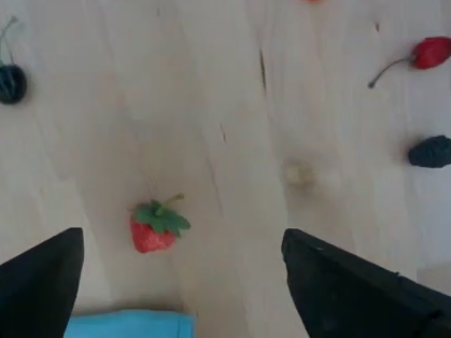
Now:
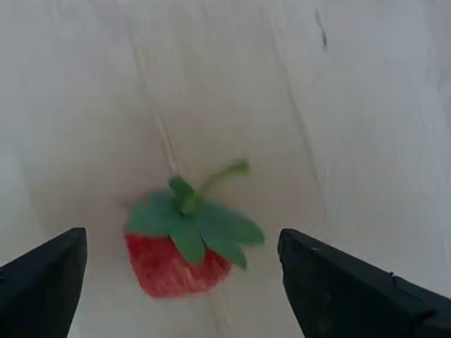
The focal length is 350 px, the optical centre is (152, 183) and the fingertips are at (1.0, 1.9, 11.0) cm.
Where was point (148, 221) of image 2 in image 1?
[140, 217]
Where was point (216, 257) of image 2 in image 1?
[169, 234]
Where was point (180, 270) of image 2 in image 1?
[154, 240]
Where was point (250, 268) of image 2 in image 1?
[186, 239]
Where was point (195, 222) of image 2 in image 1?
[161, 218]
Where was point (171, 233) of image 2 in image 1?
[151, 223]
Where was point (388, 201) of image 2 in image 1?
[250, 211]
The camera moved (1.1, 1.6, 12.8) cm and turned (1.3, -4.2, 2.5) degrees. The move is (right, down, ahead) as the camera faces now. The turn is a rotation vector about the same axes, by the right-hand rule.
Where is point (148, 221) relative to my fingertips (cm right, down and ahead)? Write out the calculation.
Match in image 1: (140, 217)
Lens distortion: small, but the parallax is too slight for a reliable depth
Estimated depth ≈ 10.4 cm
Right of the camera = (x - centre x) × depth / focal length = (148 - 152) × 10.4 / 350 = -0.1 cm
Down from the camera = (y - centre y) × depth / focal length = (221 - 183) × 10.4 / 350 = 1.1 cm
From the fingertips = (right, down, depth) - fingertips = (-0.1, 1.1, 10.4) - (1.0, 1.9, 11.0) = (-1.1, -0.8, -0.6) cm
If I closed now, would that point be between the fingertips? yes
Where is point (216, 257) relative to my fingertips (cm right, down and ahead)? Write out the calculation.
Match in image 1: (169, 234)
Lens distortion: small
Without the rotation = (169, 234) rotated by (-1.3, 4.2, -2.5) degrees = (197, 241)
Disparity in x = 197 - 216 = -19 px
Pixels from centre = 197 - 152 = 45 px
Depth = (focal length × move right - pixels from centre × move ahead) / disparity = (350 × 1.1 - 45 × 12.8) / (-19) = (385 - 576) / (-19) = -191 / (-19) = 10.1 cm
Right of the camera = (x - centre x) × depth / focal length = (216 - 152) × 10.1 / 350 = 1.8 cm
Down from the camera = (y - centre y) × depth / focal length = (257 - 183) × 10.1 / 350 = 2.1 cm
From the fingertips = (right, down, depth) - fingertips = (1.8, 2.1, 10.1) - (1.0, 1.9, 11.0) = (0.8, 0.2, -0.9) cm
If I closed now, would that point be between the fingertips? yes
